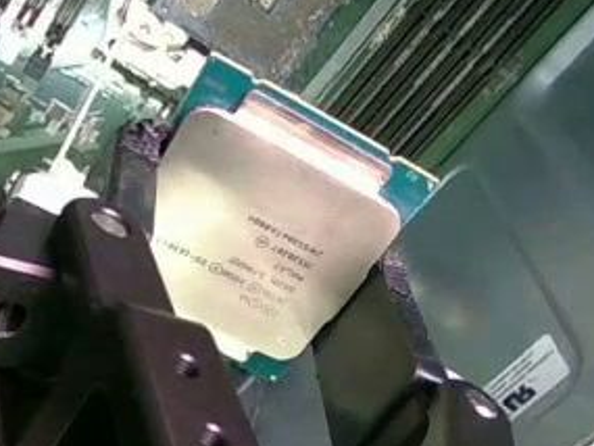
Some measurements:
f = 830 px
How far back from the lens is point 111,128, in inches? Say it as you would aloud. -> Eleven inches
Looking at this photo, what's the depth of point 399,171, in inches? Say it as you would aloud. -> Six inches
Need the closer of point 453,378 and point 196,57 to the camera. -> Point 453,378
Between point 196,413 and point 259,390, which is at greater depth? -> Point 259,390
